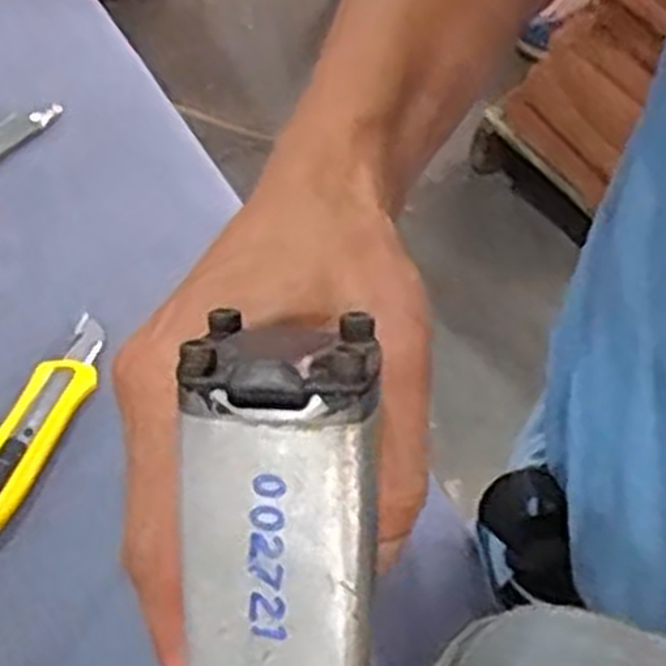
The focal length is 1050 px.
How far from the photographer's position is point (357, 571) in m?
0.225

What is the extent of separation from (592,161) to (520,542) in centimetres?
29.4

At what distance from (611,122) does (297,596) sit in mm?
509

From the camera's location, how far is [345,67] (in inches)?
12.54

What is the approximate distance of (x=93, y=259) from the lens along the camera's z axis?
2.165 ft

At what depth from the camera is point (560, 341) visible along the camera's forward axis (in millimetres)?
442

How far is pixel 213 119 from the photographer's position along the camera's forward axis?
6.335 feet

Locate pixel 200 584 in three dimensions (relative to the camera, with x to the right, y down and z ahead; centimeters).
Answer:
(-2.9, 5.5, 23.0)

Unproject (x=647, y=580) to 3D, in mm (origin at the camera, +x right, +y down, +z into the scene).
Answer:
(102, 82, 375)

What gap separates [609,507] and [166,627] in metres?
0.199

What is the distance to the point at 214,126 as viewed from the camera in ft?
6.264

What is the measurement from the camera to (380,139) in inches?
11.88

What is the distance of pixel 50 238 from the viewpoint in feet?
2.180

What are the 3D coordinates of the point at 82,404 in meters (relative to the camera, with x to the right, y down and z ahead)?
(-0.140, 0.040, 0.573)

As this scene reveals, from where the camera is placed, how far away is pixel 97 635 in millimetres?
491
